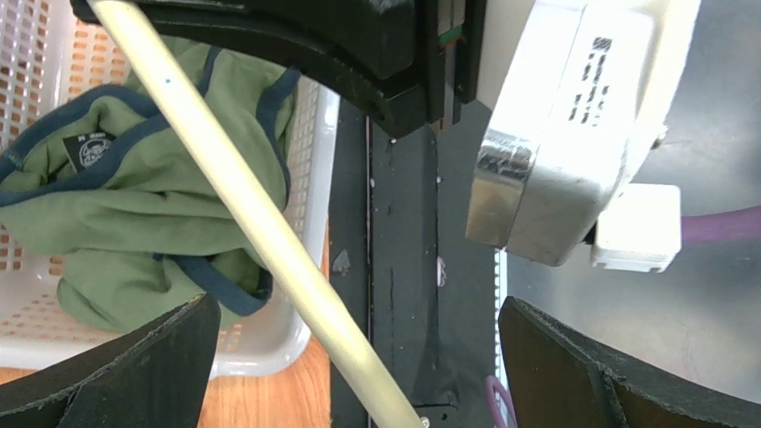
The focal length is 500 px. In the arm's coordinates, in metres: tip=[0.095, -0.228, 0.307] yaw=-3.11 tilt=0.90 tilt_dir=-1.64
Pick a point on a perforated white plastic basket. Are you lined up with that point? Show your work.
Perforated white plastic basket: at (4, 54)
Going straight down, the gripper lands at: (320, 275)
Error right in the image ~ -0.238 m
Error up in the image ~ 0.165 m
Image right, in the arm's axes = (cos(yaw), sin(yaw)) = (cos(-3.11), sin(-3.11)) = (-1.000, -0.032)
Image up, in the arm's axes = (-sin(yaw), cos(yaw)) = (0.032, -1.000)
Move = error right * image right + error up * image up = -0.238 * (-1.000, -0.032) + 0.165 * (0.032, -1.000) = (0.243, -0.157) m
New position = tip + move = (0.095, -0.228) + (0.243, -0.157) = (0.338, -0.385) m
Length of the move = sqrt(0.243**2 + (-0.157)**2) = 0.289 m
Lined up (within 0.02 m)? 0.289 >= 0.02, so no
